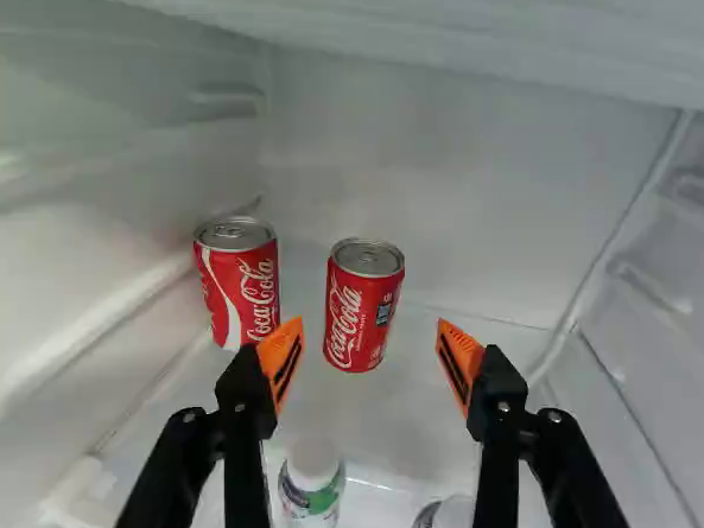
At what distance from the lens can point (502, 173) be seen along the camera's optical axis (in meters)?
0.261

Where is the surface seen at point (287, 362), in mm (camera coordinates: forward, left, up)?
(159, 36, -56)

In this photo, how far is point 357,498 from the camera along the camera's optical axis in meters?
0.319

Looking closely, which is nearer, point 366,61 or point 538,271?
point 366,61

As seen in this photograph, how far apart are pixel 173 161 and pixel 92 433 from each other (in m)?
0.177

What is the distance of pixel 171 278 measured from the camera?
0.693ft

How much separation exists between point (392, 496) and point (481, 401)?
30.4 centimetres

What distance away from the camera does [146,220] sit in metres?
0.188

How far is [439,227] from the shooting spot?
296 millimetres

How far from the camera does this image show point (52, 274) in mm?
141

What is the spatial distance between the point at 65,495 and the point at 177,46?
26.7 cm

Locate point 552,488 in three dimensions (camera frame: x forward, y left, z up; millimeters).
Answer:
(93, -74, -83)

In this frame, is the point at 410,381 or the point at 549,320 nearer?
the point at 549,320

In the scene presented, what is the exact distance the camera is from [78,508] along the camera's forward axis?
14.7 centimetres

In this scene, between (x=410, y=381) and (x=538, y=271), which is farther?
(x=410, y=381)

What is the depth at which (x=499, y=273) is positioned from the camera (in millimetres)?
305
